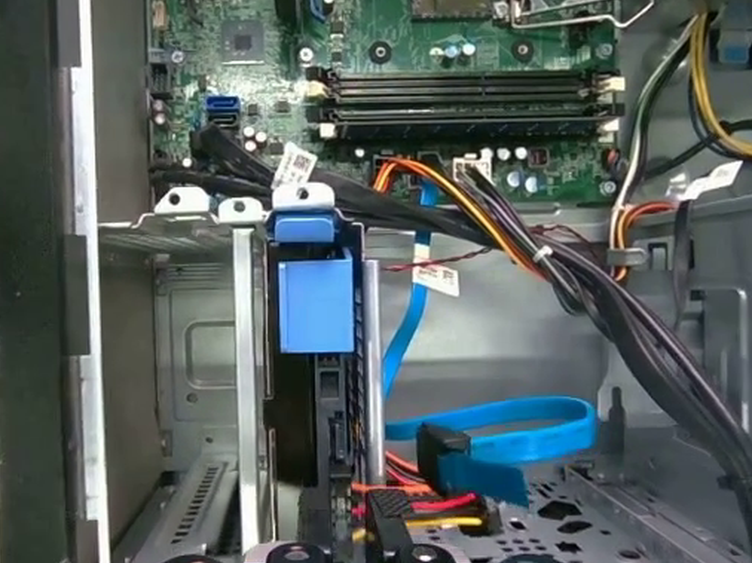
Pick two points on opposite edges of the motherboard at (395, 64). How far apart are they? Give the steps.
Actual size ≈ 24.2 cm
Endpoints: (150, 64), (614, 64)
Size in the image = 614 − 150 = 464 px
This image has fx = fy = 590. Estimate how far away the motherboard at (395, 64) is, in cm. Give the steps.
Depth = focal length × actual size / size in the image = 590 × 24.2 / 464 = 30.8 cm
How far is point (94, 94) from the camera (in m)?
0.16
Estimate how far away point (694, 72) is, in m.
0.29
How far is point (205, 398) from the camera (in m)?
0.32
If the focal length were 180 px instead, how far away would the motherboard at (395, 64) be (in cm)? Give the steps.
Depth = focal length × actual size / size in the image = 180 × 24.2 / 464 = 9.4 cm
